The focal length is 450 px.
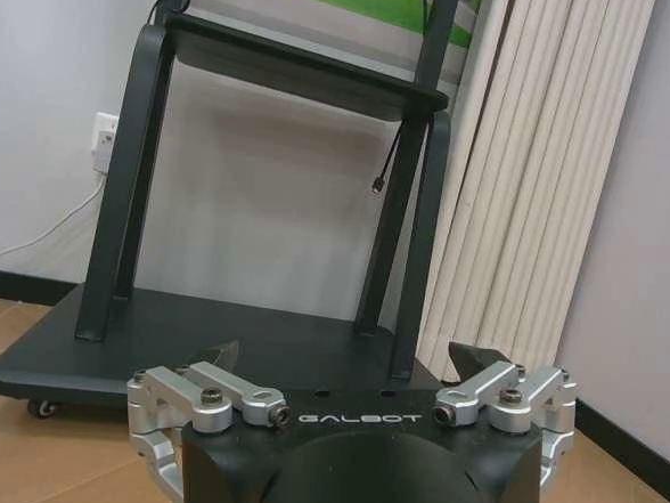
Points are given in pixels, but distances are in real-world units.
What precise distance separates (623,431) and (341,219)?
0.732 meters

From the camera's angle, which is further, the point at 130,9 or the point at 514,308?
the point at 514,308

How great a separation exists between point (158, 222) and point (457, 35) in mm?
810

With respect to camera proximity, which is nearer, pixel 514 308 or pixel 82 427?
pixel 82 427

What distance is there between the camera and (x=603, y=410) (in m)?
0.967

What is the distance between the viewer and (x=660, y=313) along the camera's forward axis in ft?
2.892

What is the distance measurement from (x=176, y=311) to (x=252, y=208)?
11.39 inches

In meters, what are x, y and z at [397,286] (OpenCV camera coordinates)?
(0.149, 0.086, 1.088)

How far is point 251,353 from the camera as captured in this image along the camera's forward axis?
76.2cm

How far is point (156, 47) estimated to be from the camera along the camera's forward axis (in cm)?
68.8

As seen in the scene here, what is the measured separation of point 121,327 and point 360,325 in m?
0.495

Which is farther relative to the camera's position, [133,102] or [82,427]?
[133,102]

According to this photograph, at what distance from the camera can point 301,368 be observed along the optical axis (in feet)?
2.457

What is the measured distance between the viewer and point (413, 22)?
3.315 ft

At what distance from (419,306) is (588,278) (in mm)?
504

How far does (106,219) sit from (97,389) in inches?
9.97

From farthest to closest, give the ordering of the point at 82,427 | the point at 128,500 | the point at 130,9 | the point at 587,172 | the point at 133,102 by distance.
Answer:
the point at 587,172, the point at 130,9, the point at 133,102, the point at 82,427, the point at 128,500

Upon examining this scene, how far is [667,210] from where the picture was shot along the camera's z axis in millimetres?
902

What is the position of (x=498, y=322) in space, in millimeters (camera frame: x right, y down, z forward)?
(372, 161, 1027)

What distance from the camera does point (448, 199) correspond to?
3.151ft

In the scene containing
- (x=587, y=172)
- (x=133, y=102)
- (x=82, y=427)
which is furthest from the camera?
(x=587, y=172)

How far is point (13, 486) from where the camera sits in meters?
0.479

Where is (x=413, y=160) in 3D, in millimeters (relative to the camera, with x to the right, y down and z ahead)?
(163, -192, 944)
